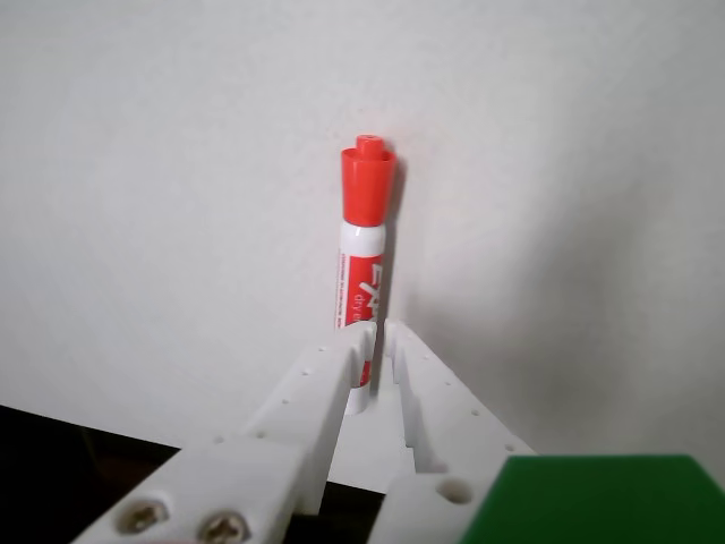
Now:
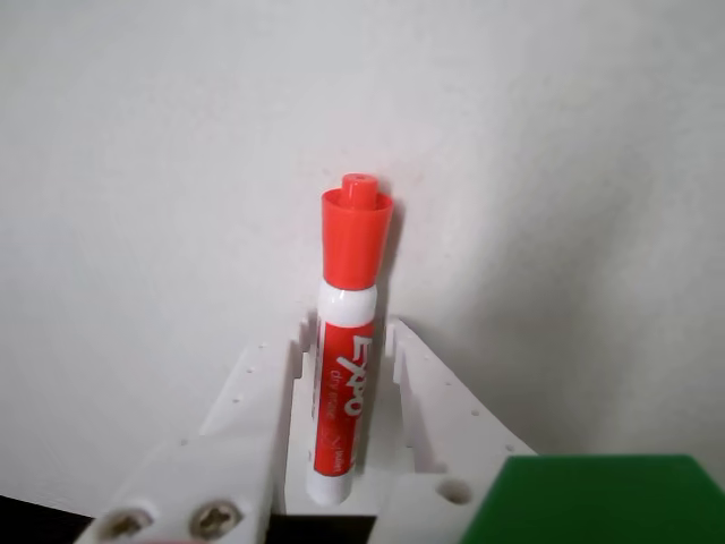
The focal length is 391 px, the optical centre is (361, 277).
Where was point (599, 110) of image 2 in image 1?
[560, 82]
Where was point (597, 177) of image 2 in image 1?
[560, 136]
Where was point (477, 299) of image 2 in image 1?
[467, 241]
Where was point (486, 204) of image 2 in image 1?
[473, 161]
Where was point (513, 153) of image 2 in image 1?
[493, 118]
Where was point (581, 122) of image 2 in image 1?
[546, 92]
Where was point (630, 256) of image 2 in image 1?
[590, 202]
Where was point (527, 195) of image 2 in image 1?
[505, 152]
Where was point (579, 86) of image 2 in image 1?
[543, 63]
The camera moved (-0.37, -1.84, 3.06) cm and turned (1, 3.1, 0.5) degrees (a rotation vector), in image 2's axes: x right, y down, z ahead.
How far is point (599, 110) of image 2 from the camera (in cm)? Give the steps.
Same point in image 1: (560, 82)
Lens distortion: small
With the camera's turn undone = (560, 82) rotated by (-1, -3.1, -0.5) degrees = (531, 94)
Parallax in x = 531 - 599 = -68 px
Pixels from centre = 531 - 361 = 170 px
Depth = (focal length * move right - pixels from centre * move ahead) / parallax = (391 * (-0.37) - 170 * 3.06) / (-68) = (-144.67 - 520.2) / (-68) = -664.87 / (-68) = 9.8 cm
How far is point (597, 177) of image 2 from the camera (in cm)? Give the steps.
Same point in image 1: (560, 136)
Lens distortion: small
With the camera's turn undone = (560, 136) rotated by (-1, -3.1, -0.5) degrees = (532, 146)
Parallax in x = 532 - 597 = -65 px
Pixels from centre = 532 - 361 = 171 px
Depth = (focal length * move right - pixels from centre * move ahead) / parallax = (391 * (-0.37) - 171 * 3.06) / (-65) = (-144.67 - 523.26) / (-65) = -667.93 / (-65) = 10.3 cm
